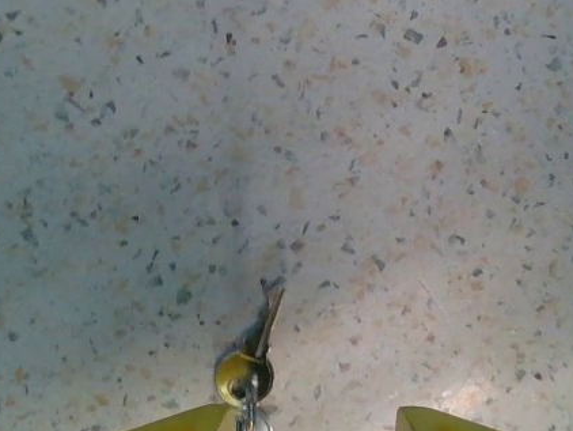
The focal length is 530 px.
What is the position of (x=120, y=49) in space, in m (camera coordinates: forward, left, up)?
(0.119, 0.037, 0.036)

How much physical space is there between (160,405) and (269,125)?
0.07 m

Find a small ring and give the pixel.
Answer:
(242, 378)

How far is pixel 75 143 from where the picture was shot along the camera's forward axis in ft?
0.39

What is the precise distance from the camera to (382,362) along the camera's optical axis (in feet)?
0.44

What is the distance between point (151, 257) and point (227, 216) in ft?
0.07

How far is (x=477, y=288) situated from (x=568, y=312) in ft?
0.10

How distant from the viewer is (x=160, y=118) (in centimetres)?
12.1

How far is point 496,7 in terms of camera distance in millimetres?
134

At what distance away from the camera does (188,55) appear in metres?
0.12

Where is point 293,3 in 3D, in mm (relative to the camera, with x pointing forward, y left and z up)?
(125, -2, 49)

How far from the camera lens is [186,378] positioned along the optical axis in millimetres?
125

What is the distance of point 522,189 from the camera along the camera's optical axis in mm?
137

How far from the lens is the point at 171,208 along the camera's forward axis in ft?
0.40

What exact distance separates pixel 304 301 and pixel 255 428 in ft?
0.11

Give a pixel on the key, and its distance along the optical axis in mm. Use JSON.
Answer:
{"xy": [266, 321], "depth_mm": 127}
